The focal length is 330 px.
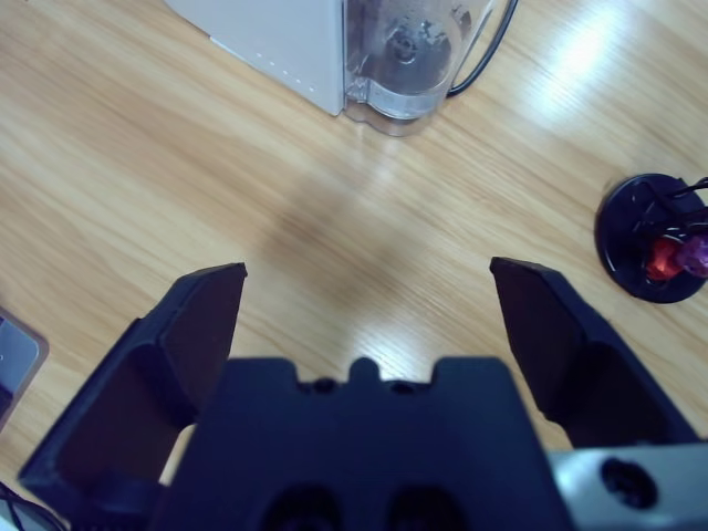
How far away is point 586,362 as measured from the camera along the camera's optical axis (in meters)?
0.077

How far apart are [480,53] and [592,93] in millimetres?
105

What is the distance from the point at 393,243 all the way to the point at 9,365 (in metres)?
0.303

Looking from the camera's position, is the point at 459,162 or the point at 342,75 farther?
the point at 459,162

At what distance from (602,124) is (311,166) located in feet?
0.834

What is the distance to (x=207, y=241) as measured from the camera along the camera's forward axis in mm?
255

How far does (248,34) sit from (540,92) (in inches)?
9.45

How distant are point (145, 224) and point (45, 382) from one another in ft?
0.459

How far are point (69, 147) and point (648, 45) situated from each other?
51.2cm

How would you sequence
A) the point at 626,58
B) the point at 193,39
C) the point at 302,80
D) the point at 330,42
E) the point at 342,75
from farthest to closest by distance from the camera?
the point at 626,58, the point at 193,39, the point at 302,80, the point at 342,75, the point at 330,42

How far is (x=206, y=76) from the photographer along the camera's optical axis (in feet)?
0.868

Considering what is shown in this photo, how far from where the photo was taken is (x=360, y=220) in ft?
0.866

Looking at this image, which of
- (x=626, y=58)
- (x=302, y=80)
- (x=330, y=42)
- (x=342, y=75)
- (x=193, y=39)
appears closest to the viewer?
(x=330, y=42)

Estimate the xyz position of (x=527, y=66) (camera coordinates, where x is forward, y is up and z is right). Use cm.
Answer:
(28.2, 18.6, 14.2)

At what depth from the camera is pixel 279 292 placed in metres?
0.256

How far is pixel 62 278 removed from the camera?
24.7cm

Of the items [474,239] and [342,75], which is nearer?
[342,75]

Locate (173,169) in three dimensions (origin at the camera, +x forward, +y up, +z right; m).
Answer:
(0.258, 0.088, -0.150)

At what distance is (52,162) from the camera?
0.253 meters

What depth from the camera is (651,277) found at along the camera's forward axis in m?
0.248

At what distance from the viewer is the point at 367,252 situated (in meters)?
0.263

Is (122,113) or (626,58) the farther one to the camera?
(626,58)

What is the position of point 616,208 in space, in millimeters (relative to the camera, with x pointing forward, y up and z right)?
(269, 60, 209)
